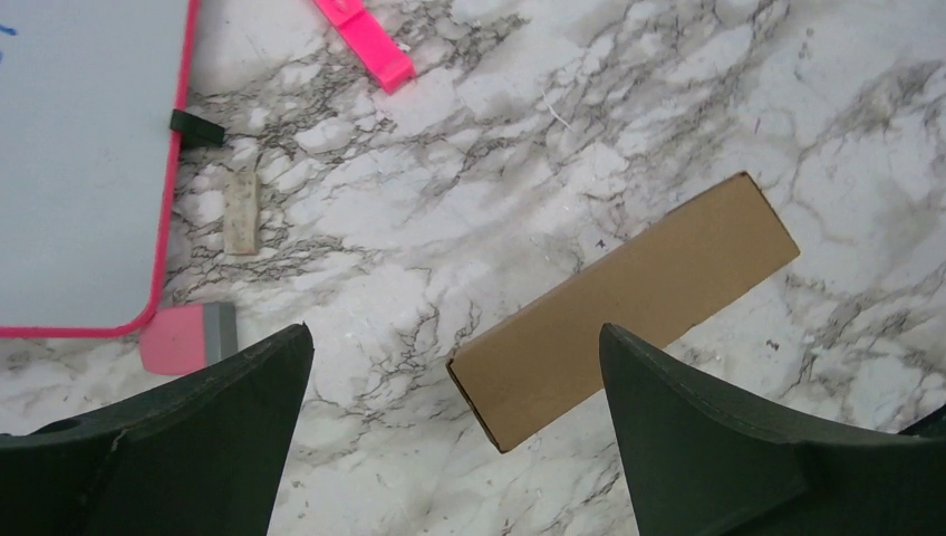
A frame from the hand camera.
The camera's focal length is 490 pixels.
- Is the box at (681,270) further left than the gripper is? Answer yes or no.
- no
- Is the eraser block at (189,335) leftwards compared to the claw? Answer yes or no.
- yes
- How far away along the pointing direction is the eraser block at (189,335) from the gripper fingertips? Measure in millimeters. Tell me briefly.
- Looks like 80 mm.
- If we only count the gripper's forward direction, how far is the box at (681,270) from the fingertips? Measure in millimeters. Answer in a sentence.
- The box at (681,270) is 71 mm ahead.
